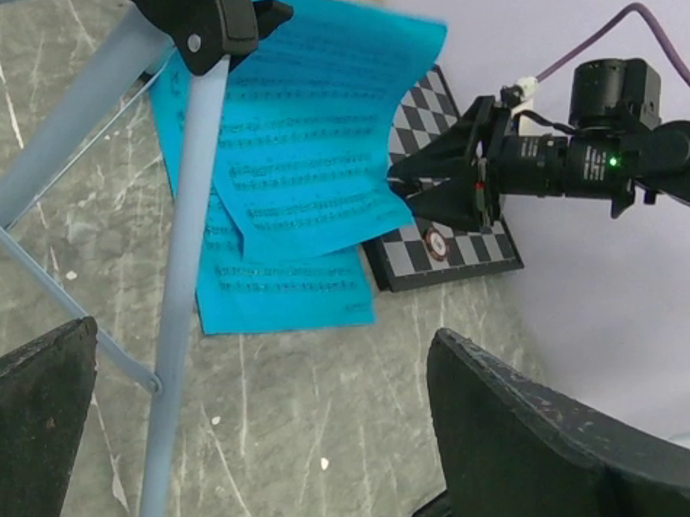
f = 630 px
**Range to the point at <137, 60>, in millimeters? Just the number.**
235

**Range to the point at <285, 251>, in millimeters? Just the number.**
555

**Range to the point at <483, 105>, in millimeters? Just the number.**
623

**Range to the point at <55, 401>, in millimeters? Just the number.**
118

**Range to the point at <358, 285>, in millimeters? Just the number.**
614

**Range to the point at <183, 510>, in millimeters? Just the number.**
397

